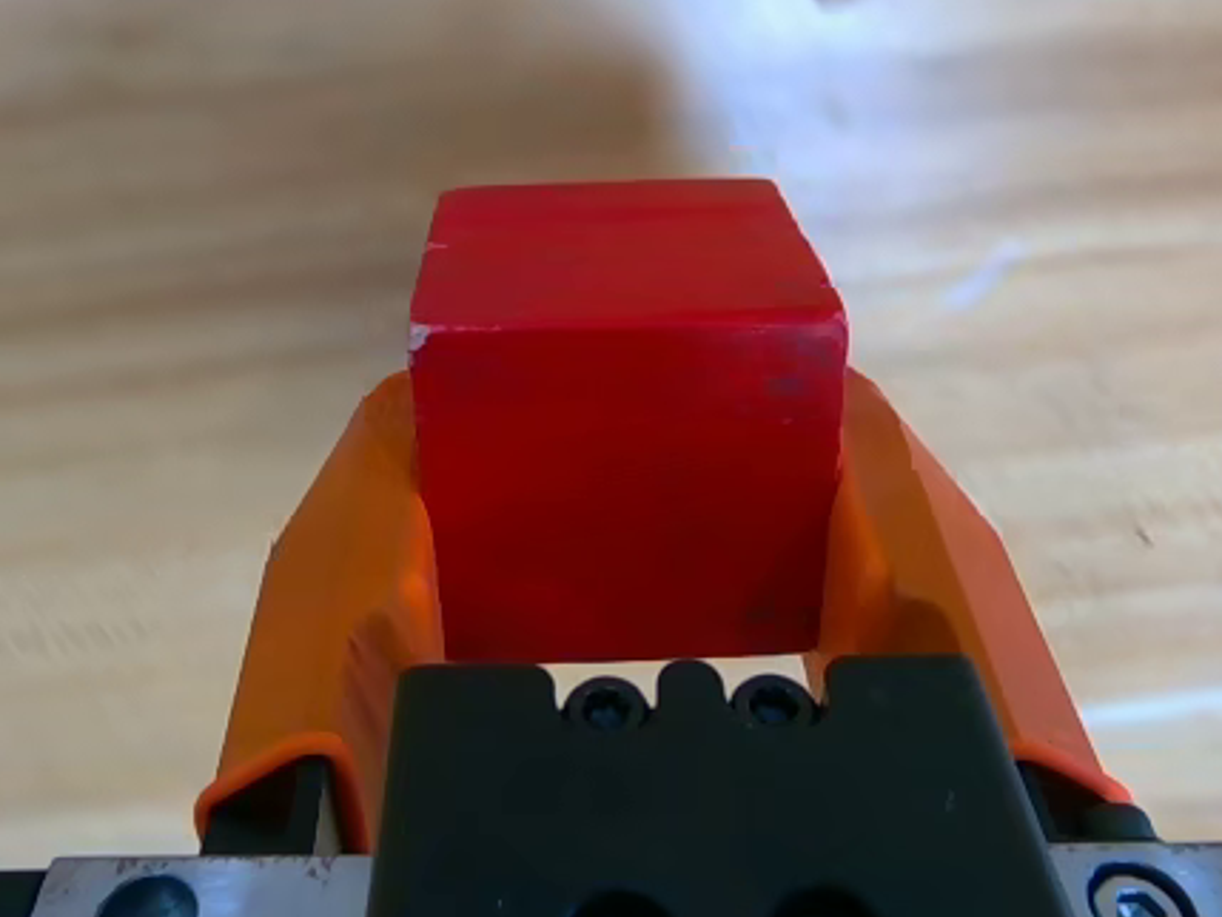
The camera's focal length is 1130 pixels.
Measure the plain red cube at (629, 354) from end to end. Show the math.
Physical size: about 5.5 cm
Opposite edges: (624, 183), (638, 658)
Size in pixels = sqrt((638 - 624)^2 + (658 - 183)^2) = 475 px
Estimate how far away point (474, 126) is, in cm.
16.5
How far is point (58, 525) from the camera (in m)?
0.193
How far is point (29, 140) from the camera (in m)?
0.164
